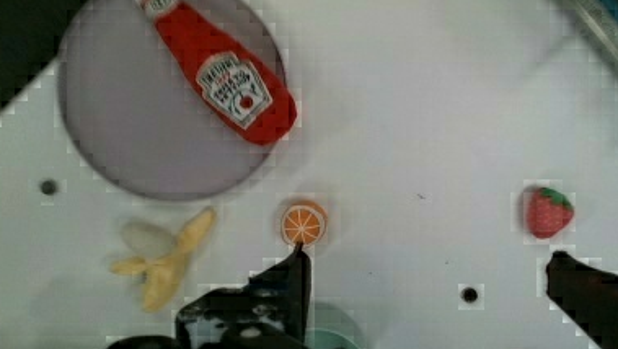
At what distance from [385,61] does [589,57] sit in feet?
0.679

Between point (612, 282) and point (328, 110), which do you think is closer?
point (612, 282)

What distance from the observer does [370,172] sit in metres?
0.503

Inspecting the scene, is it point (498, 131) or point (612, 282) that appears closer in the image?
point (612, 282)

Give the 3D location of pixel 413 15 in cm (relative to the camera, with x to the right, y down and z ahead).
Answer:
(10.5, -16.1, 50.5)

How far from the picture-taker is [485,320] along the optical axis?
49.9 cm

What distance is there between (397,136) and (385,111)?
1.07 inches

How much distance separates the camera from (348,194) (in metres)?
0.503

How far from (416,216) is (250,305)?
406 mm

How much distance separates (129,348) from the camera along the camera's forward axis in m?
0.098

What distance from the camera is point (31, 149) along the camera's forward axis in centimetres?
50.7

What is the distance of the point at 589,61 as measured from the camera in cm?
50.1

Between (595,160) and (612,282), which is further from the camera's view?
(595,160)

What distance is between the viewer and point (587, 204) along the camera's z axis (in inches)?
19.67

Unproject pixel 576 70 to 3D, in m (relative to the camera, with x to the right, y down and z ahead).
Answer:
(0.271, -0.105, 0.501)

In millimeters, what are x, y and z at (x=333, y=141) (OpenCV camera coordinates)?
(25, -34, 504)

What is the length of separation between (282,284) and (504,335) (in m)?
0.442

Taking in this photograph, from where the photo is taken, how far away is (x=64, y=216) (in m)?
0.507

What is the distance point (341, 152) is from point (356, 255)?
0.104 metres

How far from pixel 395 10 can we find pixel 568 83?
190 millimetres

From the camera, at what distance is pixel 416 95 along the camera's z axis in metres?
0.504
